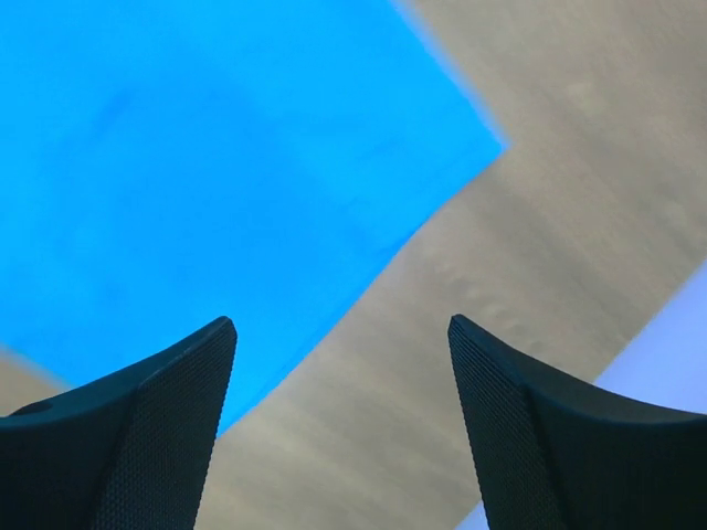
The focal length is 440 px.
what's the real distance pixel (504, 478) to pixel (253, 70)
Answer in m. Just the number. 0.253
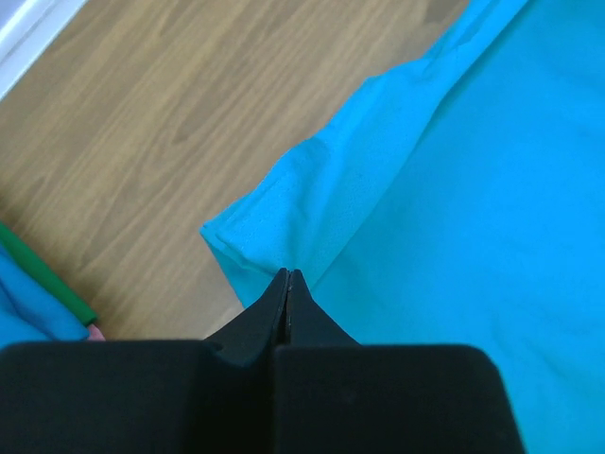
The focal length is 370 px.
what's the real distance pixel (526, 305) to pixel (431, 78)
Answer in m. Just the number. 0.174
